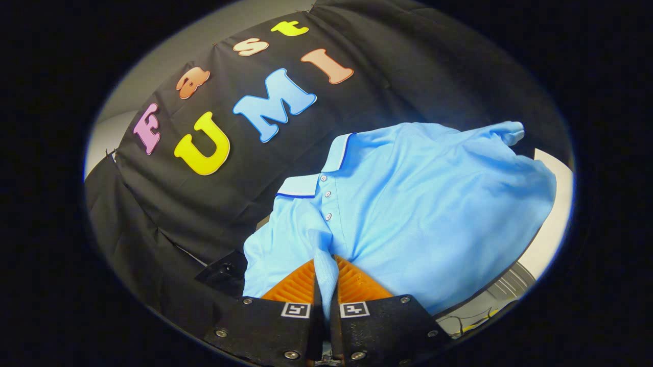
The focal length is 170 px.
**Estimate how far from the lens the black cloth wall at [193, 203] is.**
Approx. 0.690 meters

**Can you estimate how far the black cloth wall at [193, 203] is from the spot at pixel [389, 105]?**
Approx. 1.243 meters

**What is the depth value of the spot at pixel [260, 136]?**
Approx. 0.748 meters

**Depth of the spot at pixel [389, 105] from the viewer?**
Approx. 0.796 meters

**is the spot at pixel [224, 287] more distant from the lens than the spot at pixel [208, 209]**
No

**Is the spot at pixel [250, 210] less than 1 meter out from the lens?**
Yes

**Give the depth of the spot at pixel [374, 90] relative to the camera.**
Approx. 0.751 meters

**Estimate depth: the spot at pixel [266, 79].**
Approx. 0.640 meters

